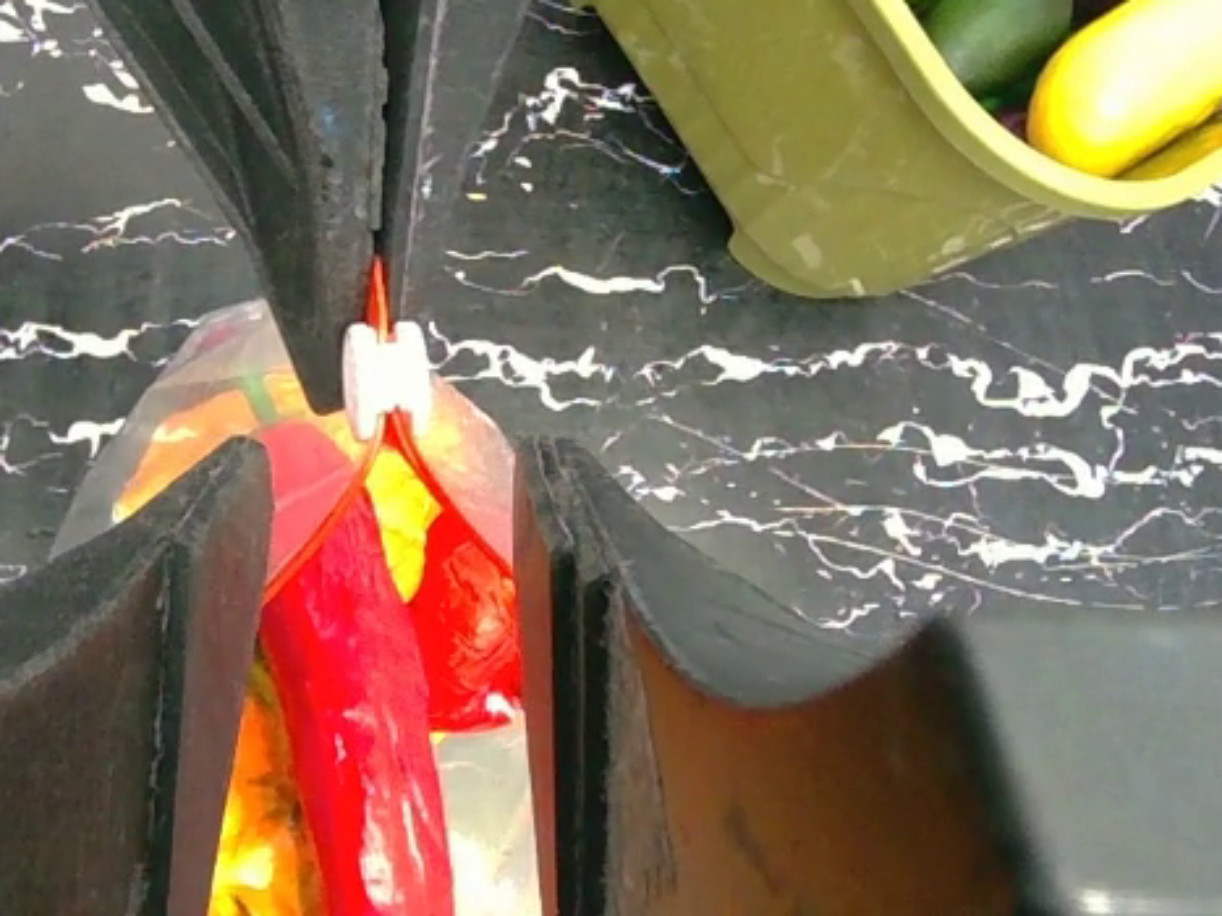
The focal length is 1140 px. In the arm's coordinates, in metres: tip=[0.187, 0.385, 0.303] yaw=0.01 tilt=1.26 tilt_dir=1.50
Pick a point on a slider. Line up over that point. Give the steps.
Slider: pixel (383, 372)
Where the gripper would land: (388, 456)
Gap right in the picture ≈ -0.002 m
Gap up in the picture ≈ 0.011 m
Picture right, in the arm's axes = (cos(yaw), sin(yaw)) = (cos(0.01), sin(0.01)) = (1.000, 0.010)
Picture up, in the arm's axes = (-sin(yaw), cos(yaw)) = (-0.010, 1.000)
Move = gap right · picture right + gap up · picture up = -0.002 · (1.000, 0.010) + 0.011 · (-0.010, 1.000) = (-0.002, 0.011) m
New position = tip + move = (0.187, 0.385) + (-0.002, 0.011) = (0.185, 0.396) m
Distance to move = √((-0.002)² + 0.011²) = 0.011 m
Lined up before the move (within 0.02 m)? 0.011 < 0.02, so yes
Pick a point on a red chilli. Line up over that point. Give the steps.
Red chilli: pixel (362, 710)
Where the gripper would land: (388, 456)
Gap right in the picture ≈ 0.012 m (measured parallel to the ground, though from here the point appears left of the landing spot)
Gap up in the picture ≈ -0.028 m
Picture right, in the arm's axes = (cos(yaw), sin(yaw)) = (cos(0.01), sin(0.01)) = (1.000, 0.010)
Picture up, in the arm's axes = (-sin(yaw), cos(yaw)) = (-0.010, 1.000)
Move = gap right · picture right + gap up · picture up = 0.012 · (1.000, 0.010) + (-0.028) · (-0.010, 1.000) = (0.012, -0.028) m
New position = tip + move = (0.187, 0.385) + (0.012, -0.028) = (0.199, 0.357) m
Distance to move = √(0.012² + (-0.028)²) = 0.030 m
Lined up before the move (within 0.02 m)? 0.030 ≥ 0.02, so no
